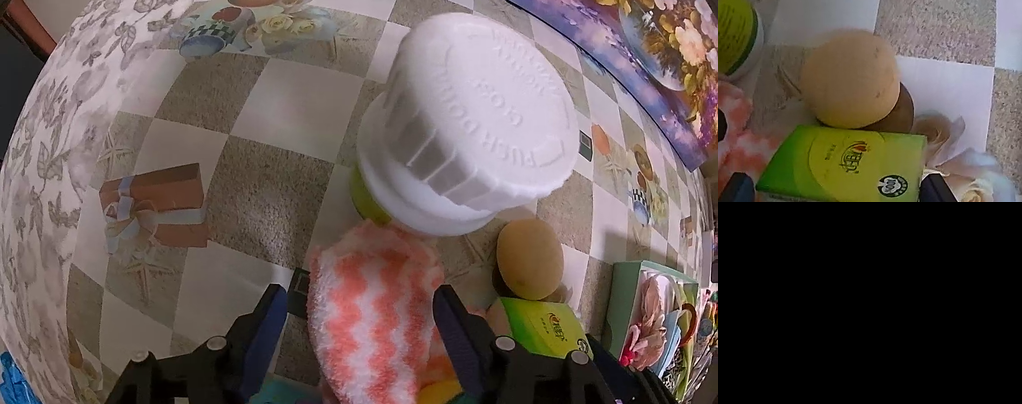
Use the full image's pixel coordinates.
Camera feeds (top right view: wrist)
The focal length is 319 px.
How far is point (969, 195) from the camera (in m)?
0.134
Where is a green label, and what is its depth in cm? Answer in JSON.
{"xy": [723, 31], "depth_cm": 15.0}
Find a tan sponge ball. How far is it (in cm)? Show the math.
Position in the image: (851, 79)
Edge pixels: (799, 79), (899, 79)
Span in the image = 899 - 799 = 100 px
Physical span ≈ 4.8 cm
Distance from the camera = focal length * physical span / span in the image = 319 * 4.8 / 100 = 15.3 cm
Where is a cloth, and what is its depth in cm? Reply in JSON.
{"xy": [736, 145], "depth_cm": 16.7}
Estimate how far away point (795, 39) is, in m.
0.186
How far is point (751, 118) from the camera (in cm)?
18.2
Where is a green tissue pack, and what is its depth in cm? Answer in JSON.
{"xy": [849, 175], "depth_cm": 11.6}
